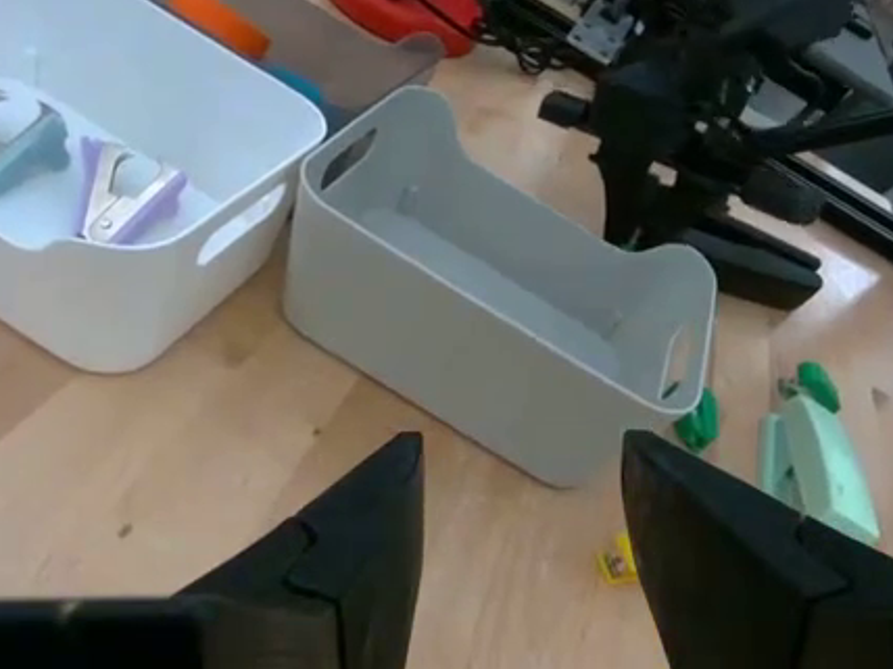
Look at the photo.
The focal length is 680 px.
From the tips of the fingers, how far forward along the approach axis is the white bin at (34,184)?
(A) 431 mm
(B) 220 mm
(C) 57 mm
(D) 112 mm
B
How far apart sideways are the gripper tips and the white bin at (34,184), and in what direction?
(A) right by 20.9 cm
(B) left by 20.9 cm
B
